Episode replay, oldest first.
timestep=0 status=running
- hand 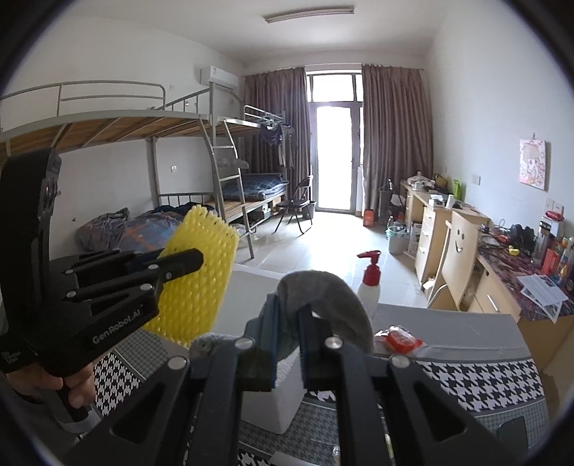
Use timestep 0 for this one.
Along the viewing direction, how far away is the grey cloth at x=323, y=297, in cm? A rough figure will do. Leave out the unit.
10
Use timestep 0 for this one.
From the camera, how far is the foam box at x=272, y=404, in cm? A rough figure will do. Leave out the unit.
17
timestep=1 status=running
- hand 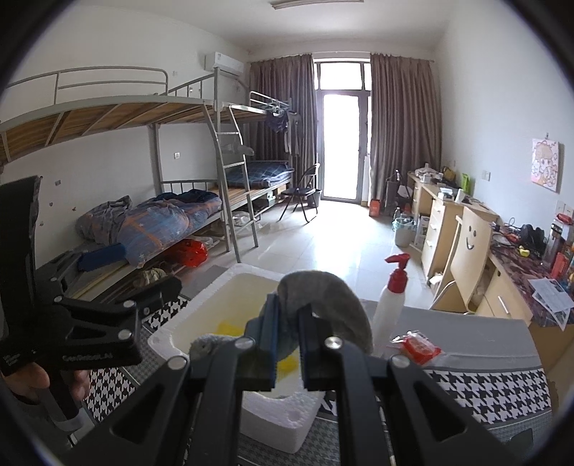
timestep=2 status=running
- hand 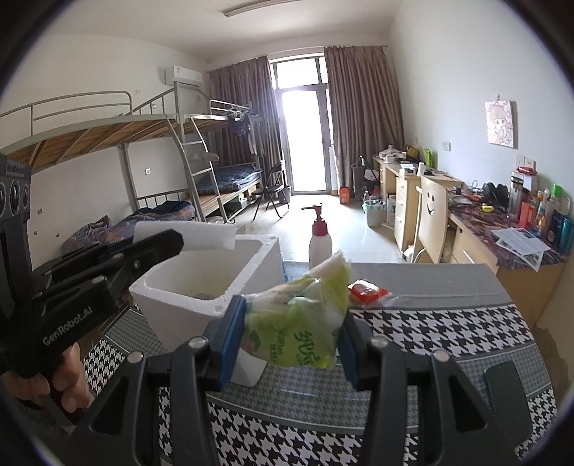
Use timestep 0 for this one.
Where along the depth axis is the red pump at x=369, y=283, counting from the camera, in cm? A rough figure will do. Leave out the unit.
31
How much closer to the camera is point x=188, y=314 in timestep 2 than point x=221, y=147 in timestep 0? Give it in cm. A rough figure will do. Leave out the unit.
156
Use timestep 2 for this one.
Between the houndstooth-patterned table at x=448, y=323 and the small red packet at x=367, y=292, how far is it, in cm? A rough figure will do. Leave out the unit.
18
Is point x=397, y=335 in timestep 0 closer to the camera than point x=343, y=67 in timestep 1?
Yes
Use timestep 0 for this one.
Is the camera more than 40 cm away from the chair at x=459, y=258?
Yes
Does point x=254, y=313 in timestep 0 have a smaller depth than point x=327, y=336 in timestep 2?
No
